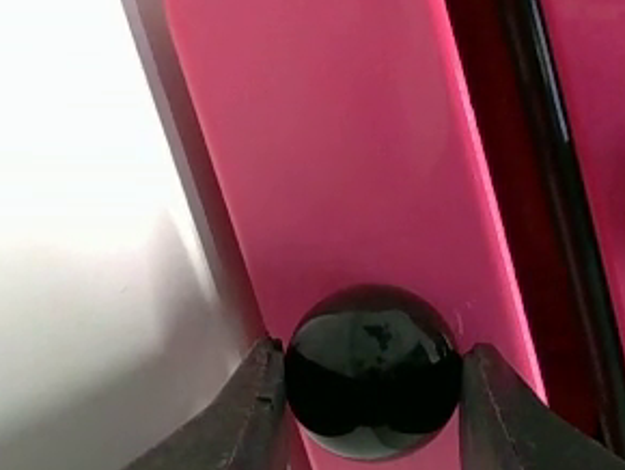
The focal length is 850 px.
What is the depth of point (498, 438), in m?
0.101
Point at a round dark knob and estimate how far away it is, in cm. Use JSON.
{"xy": [373, 367], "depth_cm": 14.0}
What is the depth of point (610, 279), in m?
0.200
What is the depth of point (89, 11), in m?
0.144
